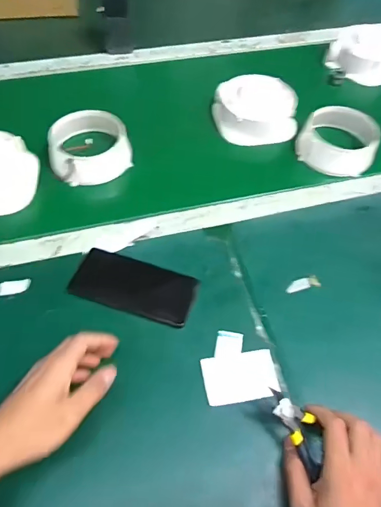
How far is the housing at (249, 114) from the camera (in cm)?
72.4
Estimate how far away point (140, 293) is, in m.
0.539
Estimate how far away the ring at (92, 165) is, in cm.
65.1
